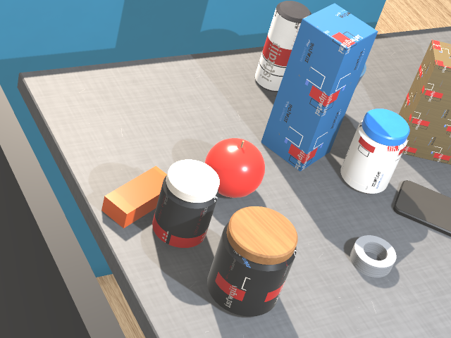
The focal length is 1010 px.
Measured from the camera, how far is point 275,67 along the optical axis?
58.60 inches

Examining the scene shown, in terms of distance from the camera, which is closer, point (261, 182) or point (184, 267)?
point (184, 267)

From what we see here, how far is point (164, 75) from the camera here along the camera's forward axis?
4.886 ft

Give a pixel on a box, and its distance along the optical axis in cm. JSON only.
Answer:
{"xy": [318, 85], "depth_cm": 131.5}

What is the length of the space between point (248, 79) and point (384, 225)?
12.88 inches

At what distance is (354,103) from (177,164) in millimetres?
437

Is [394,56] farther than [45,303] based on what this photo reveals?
Yes

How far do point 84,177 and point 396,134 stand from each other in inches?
16.21

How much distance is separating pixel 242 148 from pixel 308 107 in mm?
116

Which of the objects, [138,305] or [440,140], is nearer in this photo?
[138,305]

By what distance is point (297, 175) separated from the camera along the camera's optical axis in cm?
139.0

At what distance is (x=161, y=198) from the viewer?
1209mm

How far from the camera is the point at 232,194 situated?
1.30m

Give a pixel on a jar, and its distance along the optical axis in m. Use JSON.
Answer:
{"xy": [252, 261], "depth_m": 1.118}

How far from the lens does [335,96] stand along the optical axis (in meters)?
1.33

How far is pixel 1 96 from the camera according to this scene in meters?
0.73

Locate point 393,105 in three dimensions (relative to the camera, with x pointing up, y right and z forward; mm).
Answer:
(98, 261, 1568)

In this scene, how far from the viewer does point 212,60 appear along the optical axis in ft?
5.07

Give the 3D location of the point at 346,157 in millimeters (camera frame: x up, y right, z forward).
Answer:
(16, 167, 1393)
